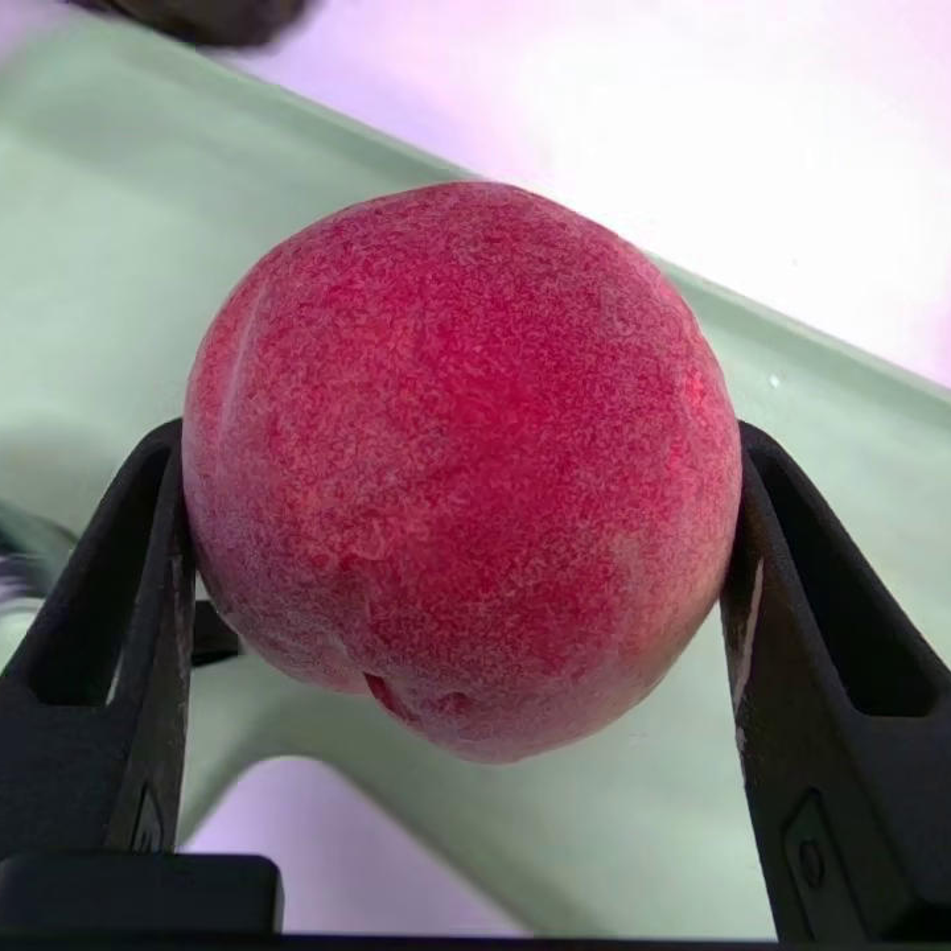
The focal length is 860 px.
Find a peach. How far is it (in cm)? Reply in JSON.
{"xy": [461, 437], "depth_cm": 8.7}
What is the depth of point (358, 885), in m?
0.164
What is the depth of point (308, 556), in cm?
8.9
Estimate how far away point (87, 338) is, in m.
0.235
